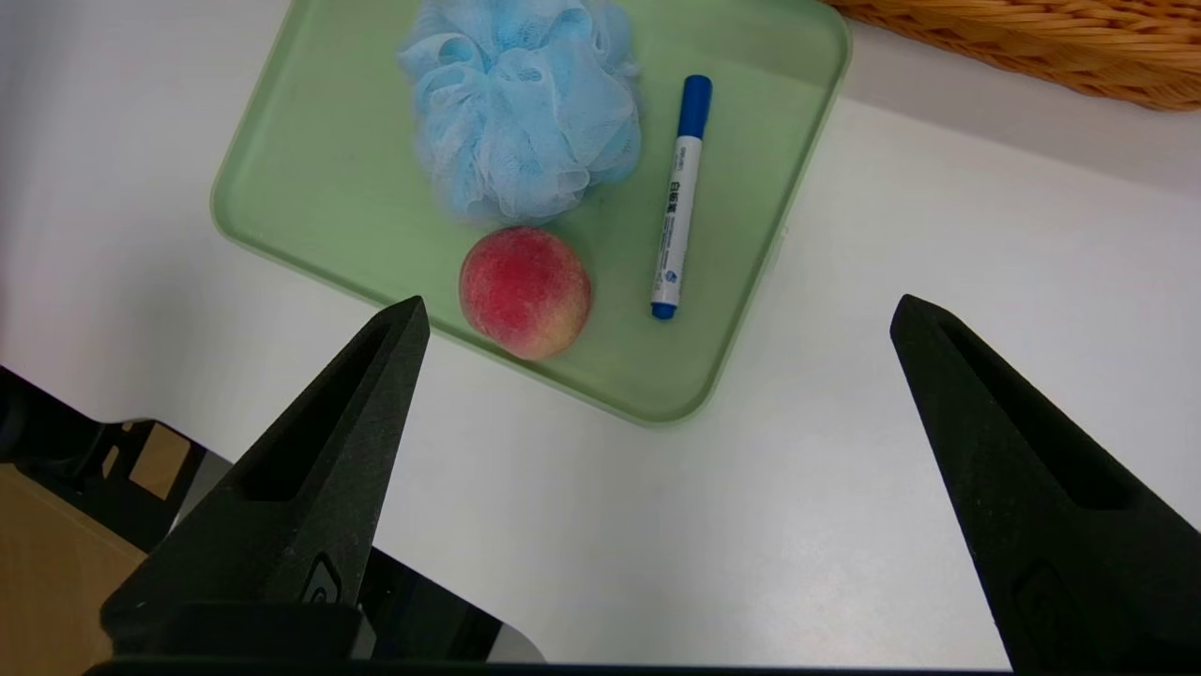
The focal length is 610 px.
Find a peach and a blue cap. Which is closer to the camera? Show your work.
Peach: pixel (523, 278), depth ≈ 31.4 cm
Blue cap: pixel (698, 85), depth ≈ 35.9 cm
Compare the depths: 31.4 < 35.9
Closer: peach
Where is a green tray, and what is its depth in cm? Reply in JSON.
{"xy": [323, 195], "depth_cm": 42.6}
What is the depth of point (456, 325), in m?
0.394
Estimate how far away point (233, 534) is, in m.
0.069
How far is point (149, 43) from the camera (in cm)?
48.0
